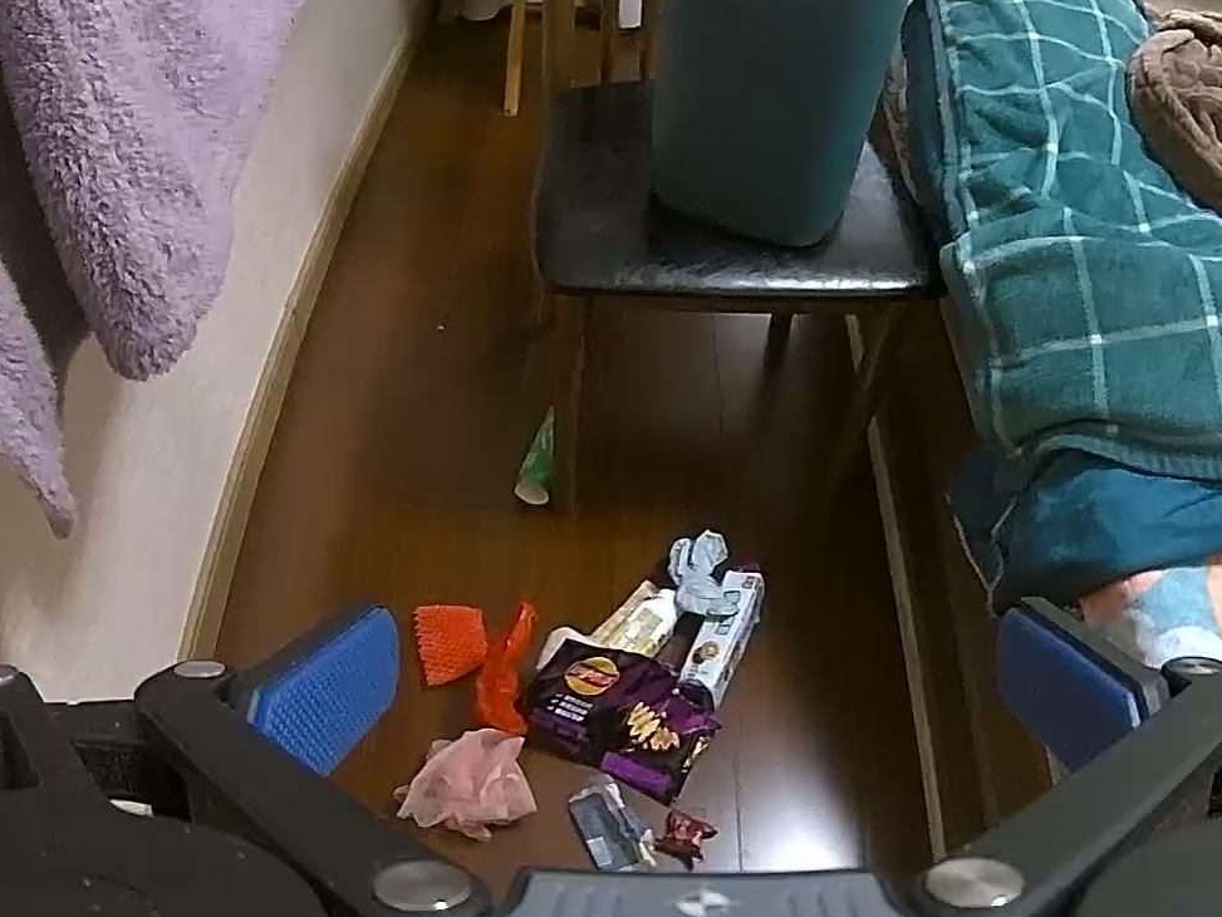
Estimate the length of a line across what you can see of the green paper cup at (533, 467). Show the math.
Physical span ≈ 10.5 cm
Edges: (531, 507), (536, 429)
Apparent span = sqrt((536 - 531)^2 + (507 - 429)^2) = 78 px
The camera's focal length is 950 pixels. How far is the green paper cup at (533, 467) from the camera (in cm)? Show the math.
Depth = focal length * physical span / apparent span = 950 * 10.5 / 78 = 127.9 cm
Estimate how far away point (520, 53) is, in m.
1.82
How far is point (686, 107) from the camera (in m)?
0.85
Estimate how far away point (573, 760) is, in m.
0.99
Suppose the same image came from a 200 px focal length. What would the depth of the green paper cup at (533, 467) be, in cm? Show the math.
Depth = focal length * physical span / apparent span = 200 * 10.5 / 78 = 26.9 cm
